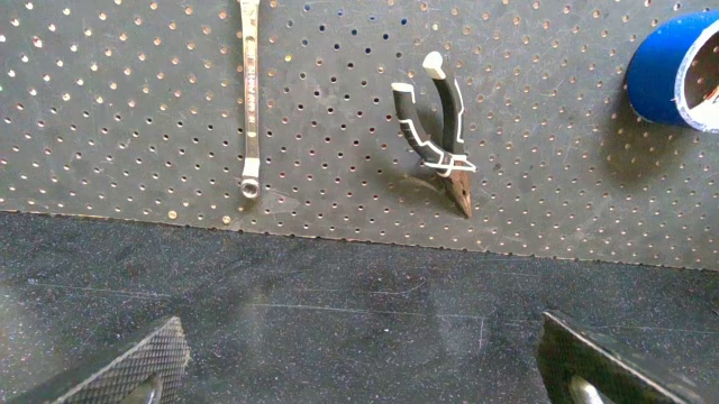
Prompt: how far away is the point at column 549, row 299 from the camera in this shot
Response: Depth: 34 centimeters.

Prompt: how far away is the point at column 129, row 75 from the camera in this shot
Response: Depth: 30 centimeters.

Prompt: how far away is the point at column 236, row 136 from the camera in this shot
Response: Depth: 33 centimeters.

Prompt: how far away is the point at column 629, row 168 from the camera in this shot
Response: Depth: 35 centimeters.

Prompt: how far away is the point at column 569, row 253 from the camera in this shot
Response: Depth: 39 centimeters.

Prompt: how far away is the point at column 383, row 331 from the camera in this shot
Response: Depth: 28 centimeters.

